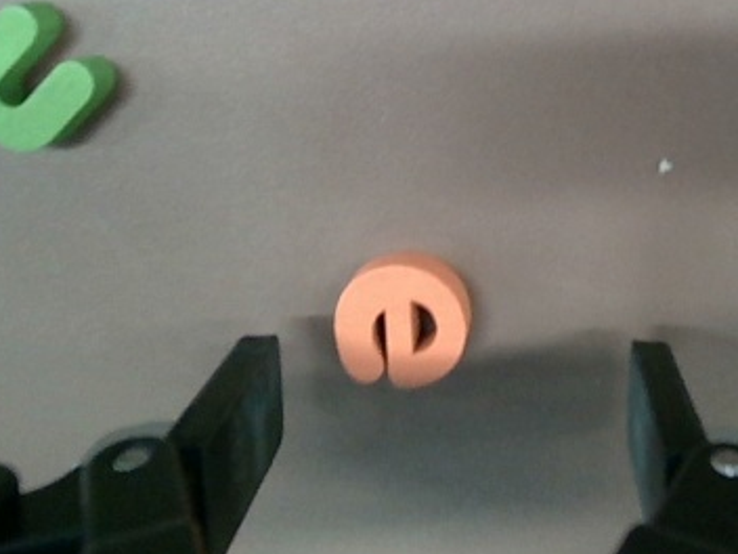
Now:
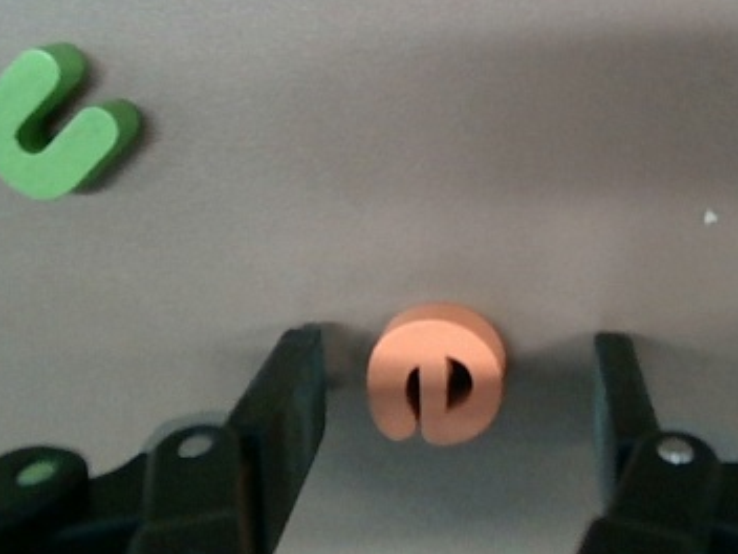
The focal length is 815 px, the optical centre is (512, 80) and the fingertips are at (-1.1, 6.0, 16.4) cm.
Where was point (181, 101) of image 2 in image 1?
[156, 57]
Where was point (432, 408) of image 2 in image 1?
[399, 351]
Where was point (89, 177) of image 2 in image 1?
[66, 131]
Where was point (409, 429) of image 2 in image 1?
[377, 372]
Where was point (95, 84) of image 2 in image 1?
[72, 41]
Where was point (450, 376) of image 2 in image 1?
[415, 321]
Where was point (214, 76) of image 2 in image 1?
[188, 33]
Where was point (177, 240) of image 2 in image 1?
[151, 193]
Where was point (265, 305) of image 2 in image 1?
[236, 259]
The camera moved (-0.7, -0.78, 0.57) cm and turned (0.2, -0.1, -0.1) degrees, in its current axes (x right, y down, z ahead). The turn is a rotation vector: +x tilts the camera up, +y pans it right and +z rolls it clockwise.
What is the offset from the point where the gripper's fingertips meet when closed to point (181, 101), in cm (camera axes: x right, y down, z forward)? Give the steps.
Match in image 1: (156, 57)
Lens distortion: small
With the camera's turn undone = (156, 57) rotated by (-0.2, 0.1, 0.1) degrees = (158, 59)
Parallax in y = 59 − 101 = -42 px
Pixels from centre = 59 − 80 = -21 px
Depth = (focal length × move down − pixels from centre × move ahead) ÷ parallax = (815 × (-0.78) − (-21) × 0.57) ÷ (-42) = (-635.7 − (-11.97)) ÷ (-42) = -623.73 ÷ (-42) = 14.9 cm
Right of the camera = (x − centre x) × depth ÷ focal length = (181 − 512) × 14.9 ÷ 815 = -6.1 cm
Down from the camera = (y − centre y) × depth ÷ focal length = (101 − 80) × 14.9 ÷ 815 = 0.4 cm
Offset = (right, down, depth) − fingertips = (-6.1, 0.4, 14.9) − (-1.1, 6.0, 16.4) = (-5.0, -5.6, -1.5) cm
If I closed now, would that point be between the fingertips? no
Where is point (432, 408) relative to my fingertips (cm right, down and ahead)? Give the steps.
Match in image 1: (399, 351)
Lens distortion: small
With the camera's turn undone = (399, 351) rotated by (-0.2, 0.1, 0.1) degrees = (400, 354)
Parallax in y = 354 − 408 = -54 px
Pixels from centre = 354 − 80 = 274 px
Depth = (focal length × move down − pixels from centre × move ahead) ÷ parallax = (815 × (-0.78) − 274 × 0.57) ÷ (-54) = (-635.7 − 156.18) ÷ (-54) = -791.88 ÷ (-54) = 14.7 cm
Right of the camera = (x − centre x) × depth ÷ focal length = (432 − 512) × 14.7 ÷ 815 = -1.4 cm
Down from the camera = (y − centre y) × depth ÷ focal length = (408 − 80) × 14.7 ÷ 815 = 5.9 cm
Offset = (right, down, depth) − fingertips = (-1.4, 5.9, 14.7) − (-1.1, 6.0, 16.4) = (-0.3, -0.1, -1.7) cm
If I closed now, would that point be between the fingertips? yes
